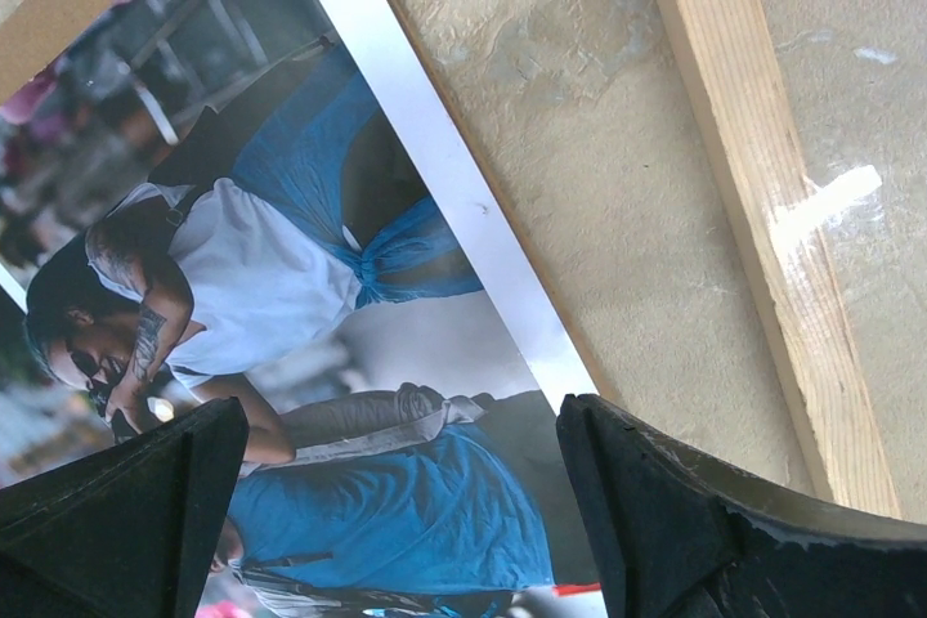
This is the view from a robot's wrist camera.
Suppose you drive the end effector forward by 8.4 cm. Would you still come up short of the strip located at column 720, row 37?
Answer: no
Give the horizontal offset in the image from the fingertips to the strip located at column 720, row 37.
Answer: 8.0 cm to the right
